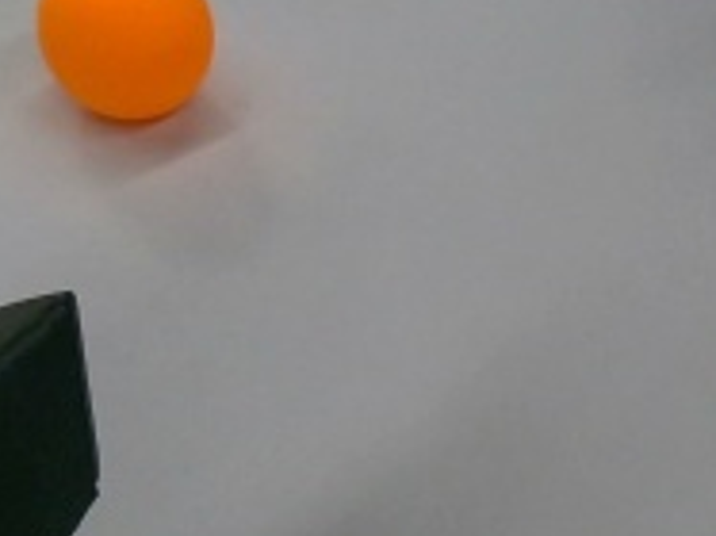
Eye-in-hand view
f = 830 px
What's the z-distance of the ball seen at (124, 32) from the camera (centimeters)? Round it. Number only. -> 19
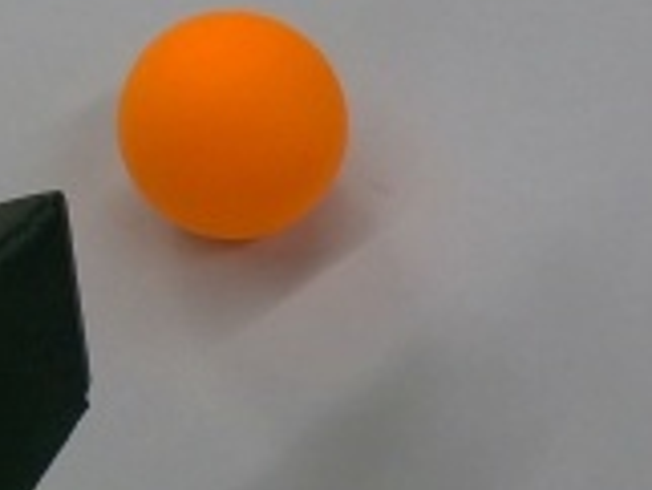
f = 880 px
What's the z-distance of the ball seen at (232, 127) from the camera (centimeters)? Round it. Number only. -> 15
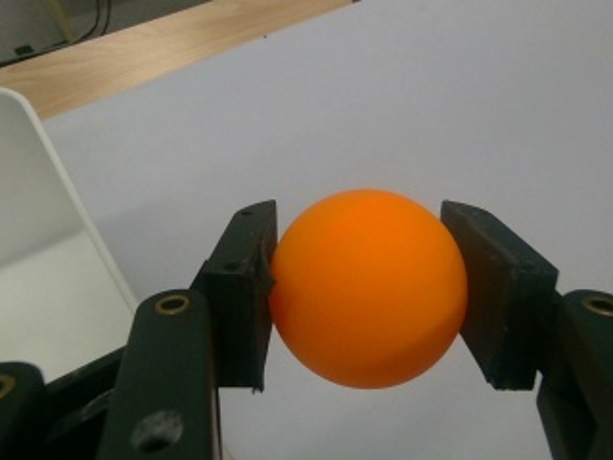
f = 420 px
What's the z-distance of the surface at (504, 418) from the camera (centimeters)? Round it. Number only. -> 21
